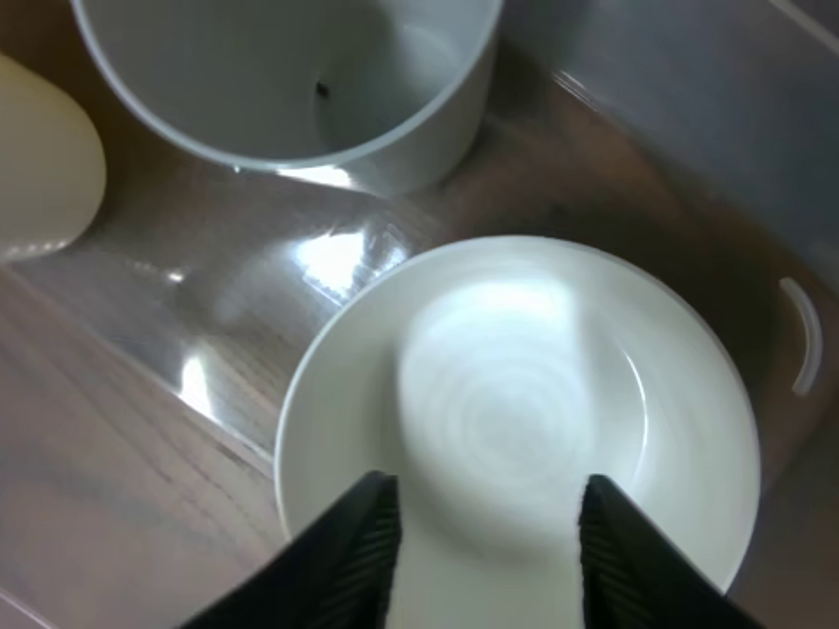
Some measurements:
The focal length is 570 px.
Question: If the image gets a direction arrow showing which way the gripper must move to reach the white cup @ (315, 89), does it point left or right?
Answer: left

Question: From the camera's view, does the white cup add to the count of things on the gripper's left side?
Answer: yes

